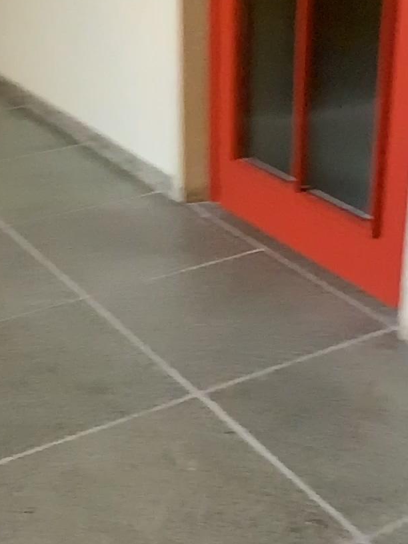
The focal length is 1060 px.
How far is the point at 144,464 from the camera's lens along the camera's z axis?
255 cm

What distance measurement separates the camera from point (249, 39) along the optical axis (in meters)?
3.55

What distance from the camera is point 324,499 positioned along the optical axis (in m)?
2.42

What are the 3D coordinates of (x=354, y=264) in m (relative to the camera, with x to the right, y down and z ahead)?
(0.47, -0.02, 3.32)

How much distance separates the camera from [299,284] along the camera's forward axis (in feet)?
11.2

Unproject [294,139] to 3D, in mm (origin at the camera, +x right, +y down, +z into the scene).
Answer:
(291, -427, 3436)

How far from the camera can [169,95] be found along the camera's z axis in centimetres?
395

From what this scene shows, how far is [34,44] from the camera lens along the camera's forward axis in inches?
193

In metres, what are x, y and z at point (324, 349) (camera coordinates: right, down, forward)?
(0.34, 0.22, 3.03)

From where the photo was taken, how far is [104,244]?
371cm

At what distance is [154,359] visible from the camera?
2.99 m

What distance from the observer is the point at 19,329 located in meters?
3.15
